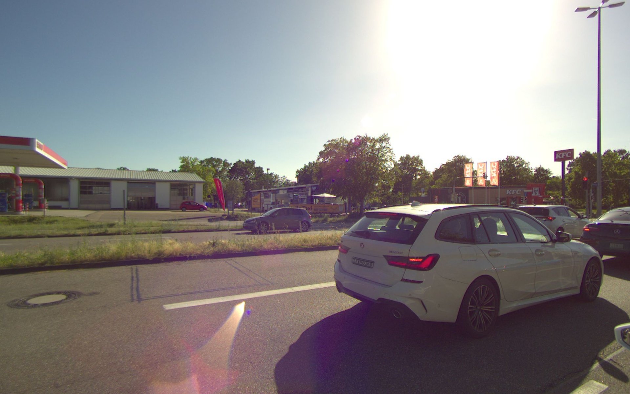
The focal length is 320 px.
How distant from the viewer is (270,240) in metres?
9.54

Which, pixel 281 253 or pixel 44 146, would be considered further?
pixel 44 146

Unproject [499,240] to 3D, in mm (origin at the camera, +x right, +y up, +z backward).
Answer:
(2202, -476, -3915)

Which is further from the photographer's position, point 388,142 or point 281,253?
point 388,142

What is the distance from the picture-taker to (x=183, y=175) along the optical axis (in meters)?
55.9

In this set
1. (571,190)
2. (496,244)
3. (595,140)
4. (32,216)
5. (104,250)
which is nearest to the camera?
(496,244)

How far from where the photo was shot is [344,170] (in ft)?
98.7

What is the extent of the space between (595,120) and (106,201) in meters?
57.3

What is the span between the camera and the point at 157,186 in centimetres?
5170

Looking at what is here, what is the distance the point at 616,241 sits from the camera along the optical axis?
299 inches

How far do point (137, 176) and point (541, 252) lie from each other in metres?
55.2

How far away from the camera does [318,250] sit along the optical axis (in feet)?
30.8

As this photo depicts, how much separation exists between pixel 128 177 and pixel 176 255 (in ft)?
160

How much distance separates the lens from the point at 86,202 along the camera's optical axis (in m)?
47.2

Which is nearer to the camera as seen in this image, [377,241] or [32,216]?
[377,241]

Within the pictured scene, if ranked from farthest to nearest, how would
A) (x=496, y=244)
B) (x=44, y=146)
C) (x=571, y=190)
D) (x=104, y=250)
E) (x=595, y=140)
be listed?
(x=571, y=190)
(x=44, y=146)
(x=595, y=140)
(x=104, y=250)
(x=496, y=244)

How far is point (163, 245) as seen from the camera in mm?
8047

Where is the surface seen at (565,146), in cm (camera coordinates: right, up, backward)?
(6030, 1225, -7860)

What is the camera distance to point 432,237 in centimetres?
351

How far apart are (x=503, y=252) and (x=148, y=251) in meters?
7.53

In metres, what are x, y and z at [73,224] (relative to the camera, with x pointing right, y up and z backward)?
(-15.36, -1.53, -20.32)

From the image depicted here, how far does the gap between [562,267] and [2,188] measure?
3840 cm

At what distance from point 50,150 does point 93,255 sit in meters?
32.7
